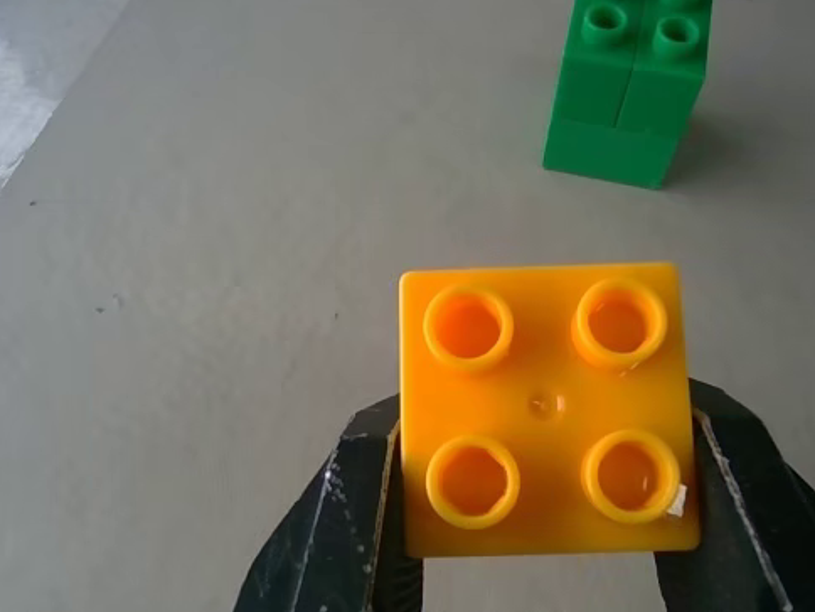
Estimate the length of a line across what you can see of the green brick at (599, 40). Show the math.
True span: about 1.5 cm
Endpoints: (567, 34), (635, 48)
Apparent span = sqrt((635 - 567)^2 + (48 - 34)^2) = 69 px
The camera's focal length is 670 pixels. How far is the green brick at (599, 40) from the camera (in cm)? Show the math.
Distance from the camera = focal length * true span / apparent span = 670 * 1.5 / 69 = 14.6 cm
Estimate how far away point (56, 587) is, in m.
0.123
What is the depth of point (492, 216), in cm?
15.7
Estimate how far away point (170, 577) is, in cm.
12.5
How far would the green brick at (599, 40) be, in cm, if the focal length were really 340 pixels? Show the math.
Distance from the camera = focal length * true span / apparent span = 340 * 1.5 / 69 = 7.4 cm
